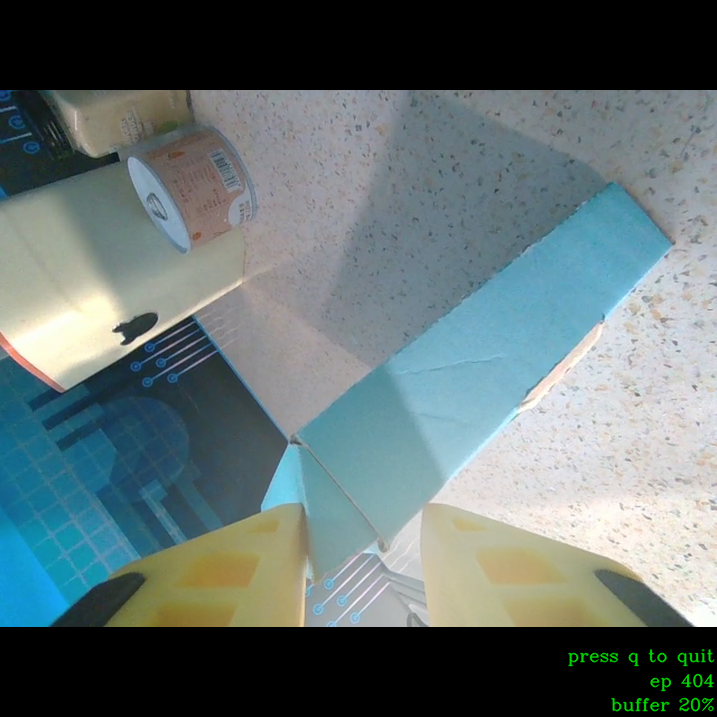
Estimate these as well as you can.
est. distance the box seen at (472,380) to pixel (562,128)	9.8 cm
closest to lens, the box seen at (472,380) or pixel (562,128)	The box seen at (472,380)
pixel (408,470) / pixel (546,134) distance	12.6 cm
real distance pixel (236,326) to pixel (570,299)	53.1 cm
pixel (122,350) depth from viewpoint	40.8 cm
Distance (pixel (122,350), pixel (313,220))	23.8 cm
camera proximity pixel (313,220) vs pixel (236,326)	Pixel (313,220)
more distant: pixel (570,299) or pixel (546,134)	Pixel (546,134)
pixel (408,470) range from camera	9.2 cm
